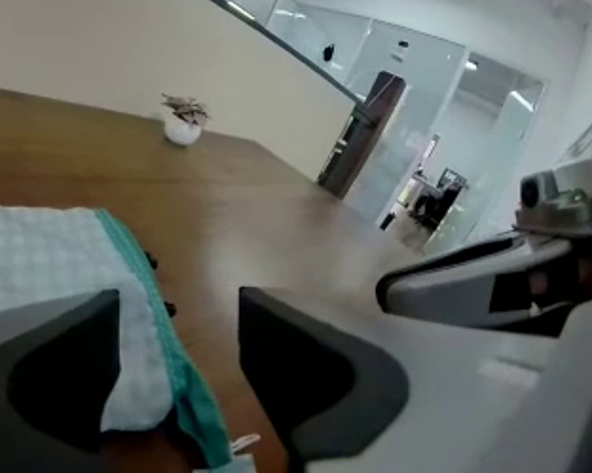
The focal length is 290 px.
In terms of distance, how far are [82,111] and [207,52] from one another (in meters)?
0.273

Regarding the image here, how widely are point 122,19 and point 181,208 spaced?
1.052 feet

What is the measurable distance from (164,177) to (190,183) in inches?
1.44

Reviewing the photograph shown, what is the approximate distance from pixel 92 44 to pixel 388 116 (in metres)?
1.674

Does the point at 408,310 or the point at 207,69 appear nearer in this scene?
the point at 408,310

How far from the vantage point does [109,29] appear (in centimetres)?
28.0

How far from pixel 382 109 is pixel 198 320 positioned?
1.729m

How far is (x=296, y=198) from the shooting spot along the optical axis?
20.06 inches

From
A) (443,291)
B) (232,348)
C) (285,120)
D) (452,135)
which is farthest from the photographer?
(452,135)

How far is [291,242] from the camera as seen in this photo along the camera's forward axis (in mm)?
355

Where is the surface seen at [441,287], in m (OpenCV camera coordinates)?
(0.075, 0.028, 0.157)

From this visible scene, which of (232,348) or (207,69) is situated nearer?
(232,348)

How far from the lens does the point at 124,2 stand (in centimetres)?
27.1

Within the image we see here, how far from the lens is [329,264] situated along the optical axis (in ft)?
1.188

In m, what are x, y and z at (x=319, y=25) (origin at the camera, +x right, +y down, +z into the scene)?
(0.548, -2.930, 3.521)

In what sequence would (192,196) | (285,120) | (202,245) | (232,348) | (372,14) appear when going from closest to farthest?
(232,348)
(202,245)
(192,196)
(285,120)
(372,14)

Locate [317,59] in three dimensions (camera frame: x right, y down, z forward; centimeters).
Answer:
(45.1, -241.5, 364.6)

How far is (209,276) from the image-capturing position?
0.732 feet

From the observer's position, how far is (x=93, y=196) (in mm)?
202

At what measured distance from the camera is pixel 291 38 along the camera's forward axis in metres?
3.714

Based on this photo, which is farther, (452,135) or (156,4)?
(452,135)

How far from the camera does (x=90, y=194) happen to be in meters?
0.200

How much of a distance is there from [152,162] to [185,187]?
0.057 metres
